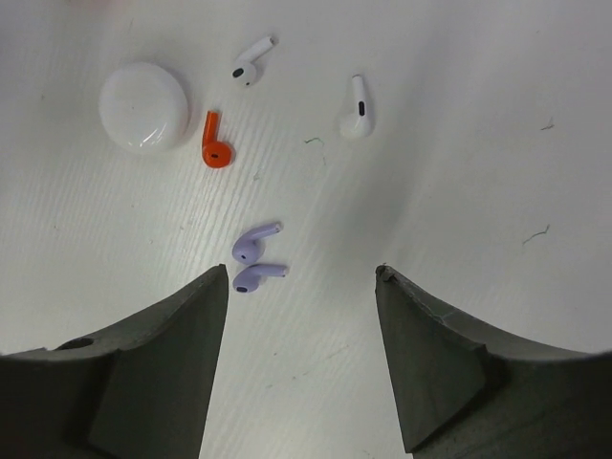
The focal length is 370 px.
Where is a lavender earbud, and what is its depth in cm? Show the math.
Pixel: (247, 281)
Edge pixels: (233, 287), (280, 265)
Apparent size = sqrt((280 - 233)**2 + (287 - 265)**2) = 52 px
Physical size ~ 3.1 cm
Distance from the camera = focal length * physical size / apparent size = 370 * 3.1 / 52 = 22.1 cm
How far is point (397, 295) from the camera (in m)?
0.116
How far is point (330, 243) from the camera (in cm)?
22.3
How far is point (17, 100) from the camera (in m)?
0.225
